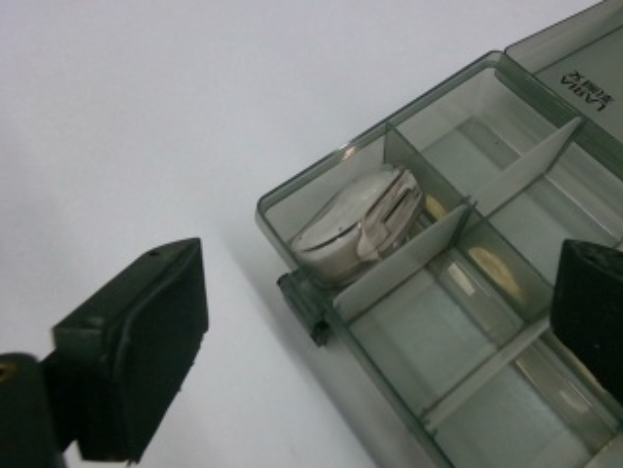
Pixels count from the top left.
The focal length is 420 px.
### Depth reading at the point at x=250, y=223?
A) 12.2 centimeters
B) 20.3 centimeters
B

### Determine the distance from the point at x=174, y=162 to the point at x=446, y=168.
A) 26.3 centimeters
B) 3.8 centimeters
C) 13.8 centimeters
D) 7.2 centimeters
C

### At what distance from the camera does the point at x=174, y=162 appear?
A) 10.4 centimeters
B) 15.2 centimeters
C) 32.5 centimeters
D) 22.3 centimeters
D

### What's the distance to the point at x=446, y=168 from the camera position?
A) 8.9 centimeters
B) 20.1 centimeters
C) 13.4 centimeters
B

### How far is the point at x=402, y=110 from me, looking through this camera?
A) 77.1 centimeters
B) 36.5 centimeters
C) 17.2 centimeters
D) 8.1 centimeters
C

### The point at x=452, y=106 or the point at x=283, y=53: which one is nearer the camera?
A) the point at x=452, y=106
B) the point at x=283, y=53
A

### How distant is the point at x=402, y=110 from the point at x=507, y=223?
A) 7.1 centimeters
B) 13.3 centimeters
A

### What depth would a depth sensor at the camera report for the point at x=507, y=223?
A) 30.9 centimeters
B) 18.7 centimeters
B

